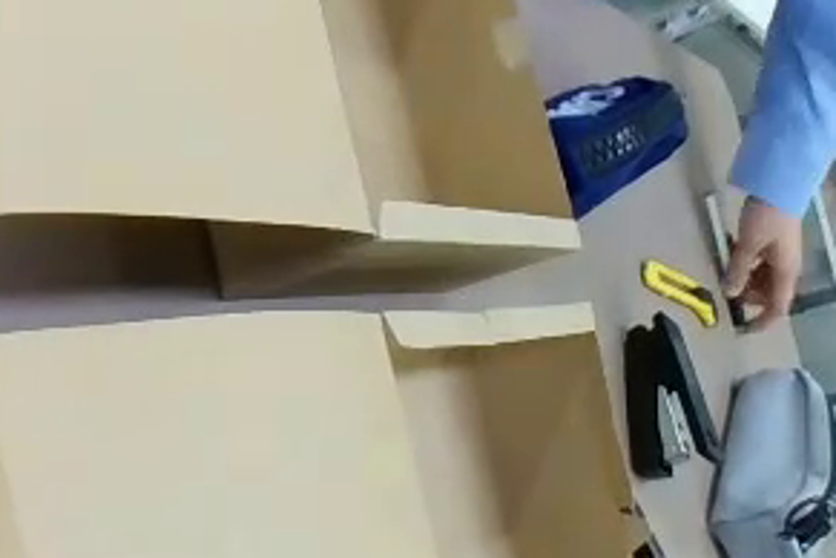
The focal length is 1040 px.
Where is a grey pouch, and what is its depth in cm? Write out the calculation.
Position in the image: (774, 490)
Edges: (720, 469), (834, 484)
Span in pixels = sqrt((834 - 720)^2 + (484 - 469)^2) = 115 px
Actual span ≈ 10.0 cm
Distance = focal length * actual span / span in pixels = 1040 * 10.0 / 115 = 90.4 cm
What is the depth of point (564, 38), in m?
0.806
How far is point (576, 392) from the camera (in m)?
0.552
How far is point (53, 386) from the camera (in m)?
0.231
